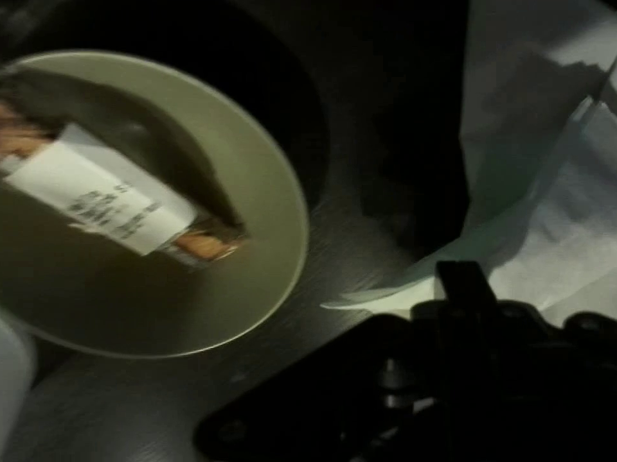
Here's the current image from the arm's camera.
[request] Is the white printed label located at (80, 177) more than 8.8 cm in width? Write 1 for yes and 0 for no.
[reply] 0
